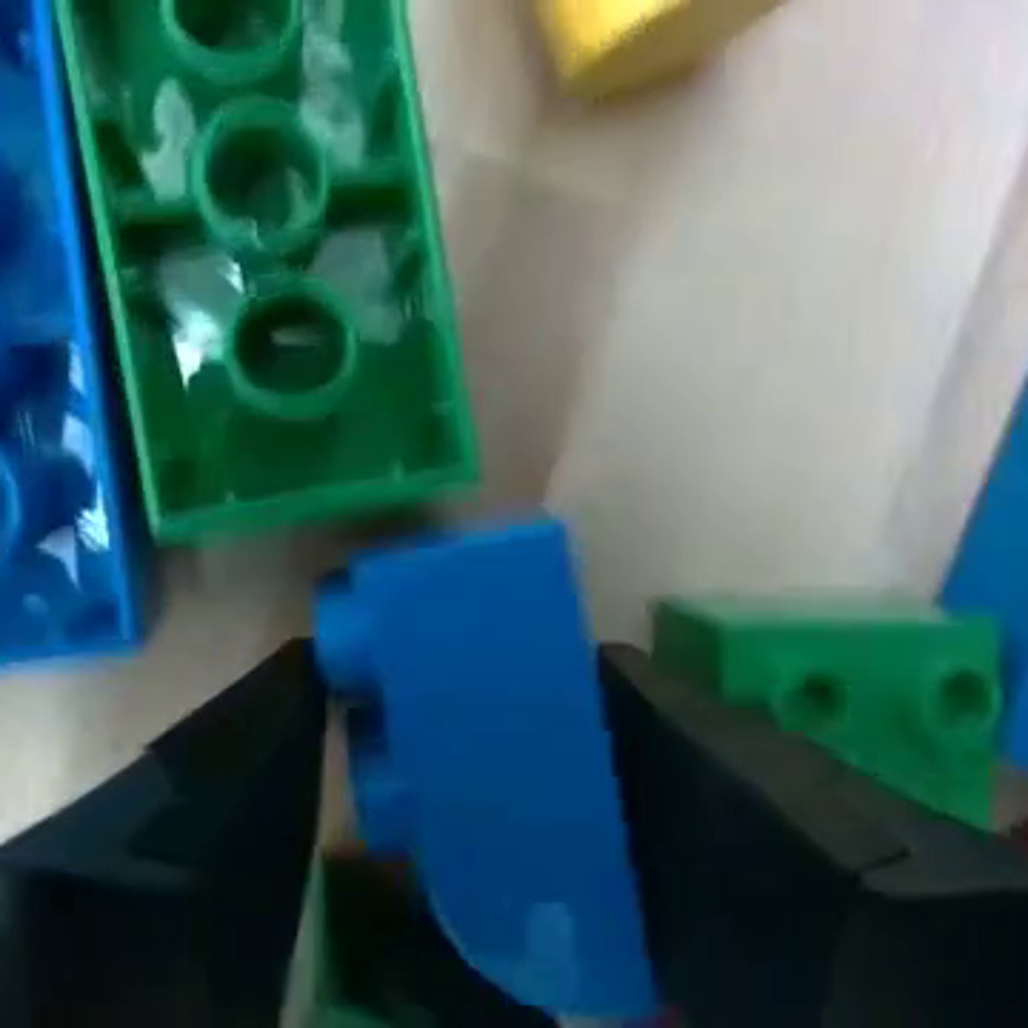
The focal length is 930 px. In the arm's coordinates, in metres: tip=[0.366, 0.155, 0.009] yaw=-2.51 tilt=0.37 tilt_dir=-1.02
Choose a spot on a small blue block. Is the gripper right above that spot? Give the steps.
Small blue block: pixel (478, 726)
Going straight down, the gripper lands at: (464, 683)
Offset right in the picture ≈ -0.002 m
Offset up in the picture ≈ 0.002 m
Picture right, in the arm's axes = (cos(yaw), sin(yaw)) = (cos(-2.51), sin(-2.51)) = (-0.807, -0.590)
Picture up, in the arm's axes = (-sin(yaw), cos(yaw)) = (0.590, -0.807)
Move = offset right × picture right + offset up × picture up = -0.002 × (-0.807, -0.590) + 0.002 × (0.590, -0.807) = (0.003, 0.000) m
Target = tip + move = (0.366, 0.155) + (0.003, 0.000) = (0.369, 0.155) m
Distance to move = √(0.003² + 0.000²) = 0.003 m
Lined up (within 0.02 m)? 0.003 < 0.02, so yes
